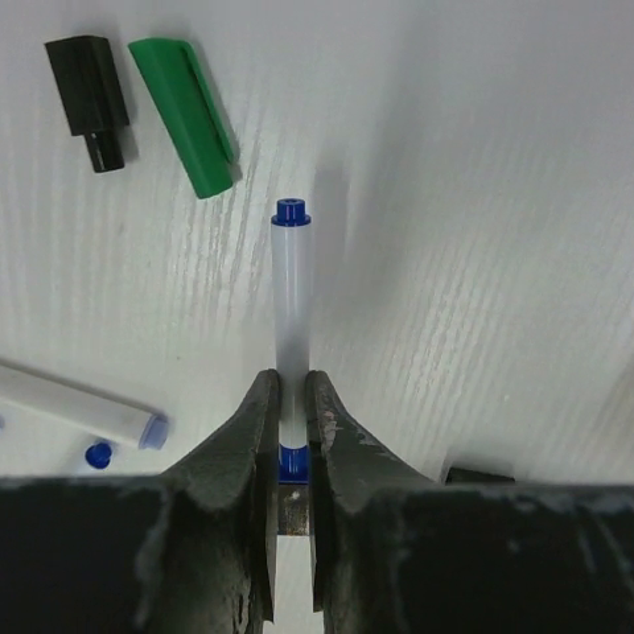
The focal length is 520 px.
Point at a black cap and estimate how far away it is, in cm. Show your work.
Position in the image: (89, 102)
Edges: (64, 110), (122, 95)
Span in the image = sqrt((122 - 64)**2 + (110 - 95)**2) = 60 px
Physical span ~ 1.5 cm
Depth = focal length * physical span / span in the image = 520 * 1.5 / 60 = 13.0 cm
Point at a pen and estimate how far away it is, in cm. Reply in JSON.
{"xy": [289, 297], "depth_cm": 13.0}
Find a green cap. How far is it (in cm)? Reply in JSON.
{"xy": [184, 115], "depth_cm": 13.2}
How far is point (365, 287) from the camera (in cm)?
15.4
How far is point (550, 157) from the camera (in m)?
0.133
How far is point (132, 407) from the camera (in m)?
0.184
